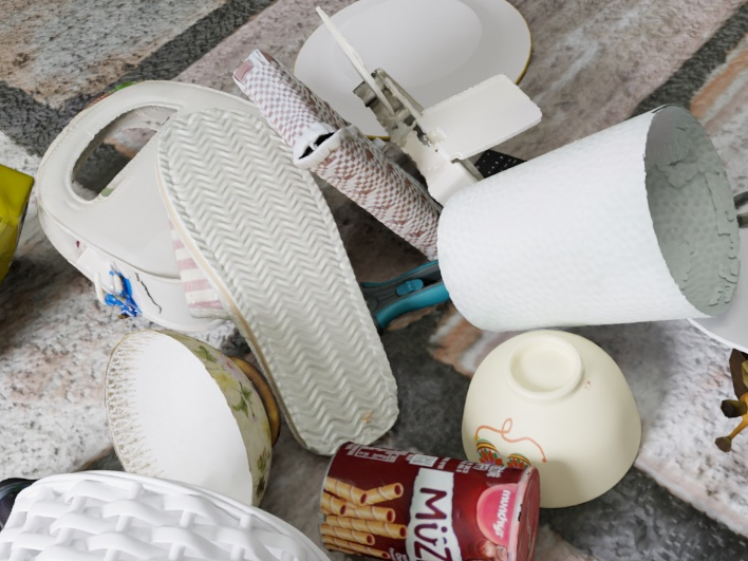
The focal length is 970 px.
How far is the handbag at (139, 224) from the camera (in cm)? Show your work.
Opposite edges: (168, 80), (169, 329)
True size ≈ 20.0 cm
Size in the image = √((169 − 168)² + (329 − 80)²) = 249 px
Depth = focal length × true size ÷ size in the image = 970 × 20.0 ÷ 249 = 77.9 cm
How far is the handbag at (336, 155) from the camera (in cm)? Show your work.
Opposite edges: (234, 71), (436, 241)
True size ≈ 19.5 cm
Size in the image = √((436 − 234)² + (241 − 71)²) = 264 px
Depth = focal length × true size ÷ size in the image = 970 × 19.5 ÷ 264 = 71.6 cm
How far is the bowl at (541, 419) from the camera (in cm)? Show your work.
Opposite edges: (461, 422), (641, 422)
True size ≈ 11.4 cm
Size in the image = 641 − 461 = 180 px
Depth = focal length × true size ÷ size in the image = 970 × 11.4 ÷ 180 = 61.4 cm
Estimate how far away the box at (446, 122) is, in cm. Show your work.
Opposite edges: (317, 7), (454, 195)
True size ≈ 17.2 cm
Size in the image = √((454 − 317)² + (195 − 7)²) = 233 px
Depth = focal length × true size ÷ size in the image = 970 × 17.2 ÷ 233 = 71.6 cm
